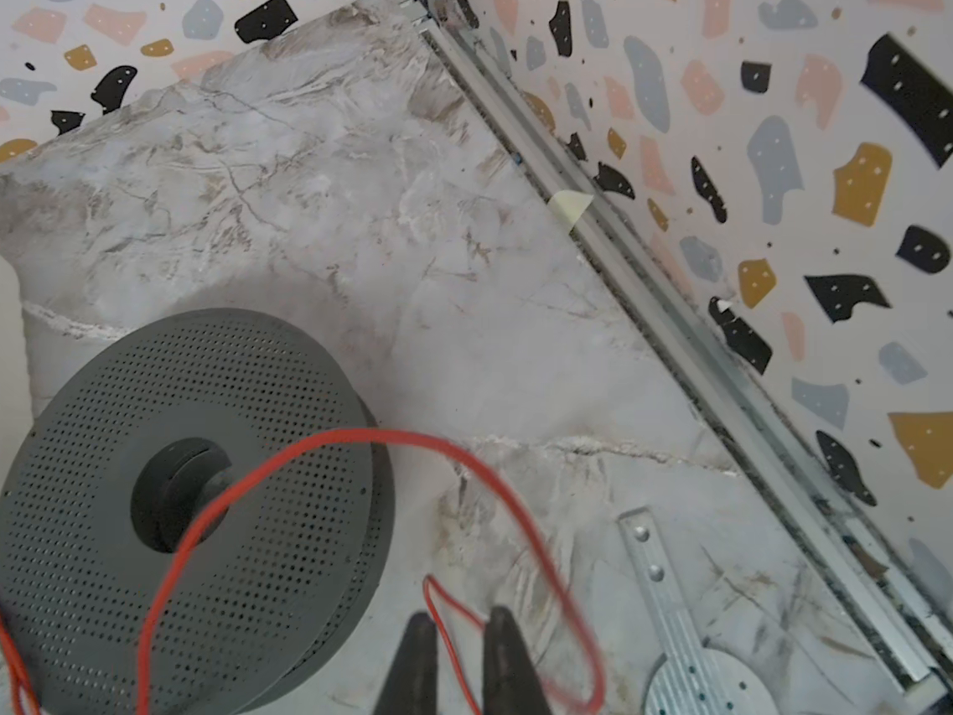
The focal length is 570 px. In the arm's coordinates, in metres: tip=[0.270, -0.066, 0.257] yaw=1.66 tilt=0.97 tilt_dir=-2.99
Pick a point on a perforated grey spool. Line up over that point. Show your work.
Perforated grey spool: pixel (225, 376)
Where the gripper would land: (500, 643)
Error right in the picture ≈ -0.145 m
Error up in the picture ≈ 0.123 m
Picture right, in the arm's axes = (cos(yaw), sin(yaw)) = (cos(1.66), sin(1.66)) = (-0.089, 0.996)
Picture up, in the arm's axes = (-sin(yaw), cos(yaw)) = (-0.996, -0.089)
Move = error right * picture right + error up * picture up = -0.145 * (-0.089, 0.996) + 0.123 * (-0.996, -0.089) = (-0.110, -0.155) m
New position = tip + move = (0.270, -0.066) + (-0.110, -0.155) = (0.160, -0.221) m
Distance to move = sqrt((-0.110)^2 + (-0.155)^2) = 0.190 m
Lined up to begin with (within 0.02 m)? 0.190 >= 0.02, so no
